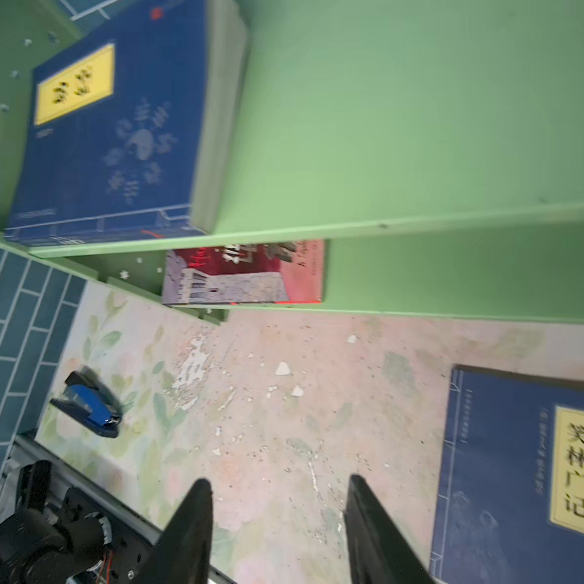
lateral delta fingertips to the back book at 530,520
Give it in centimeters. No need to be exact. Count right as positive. 23
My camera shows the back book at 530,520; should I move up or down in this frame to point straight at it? down
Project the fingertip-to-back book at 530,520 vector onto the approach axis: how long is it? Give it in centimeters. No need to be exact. 12
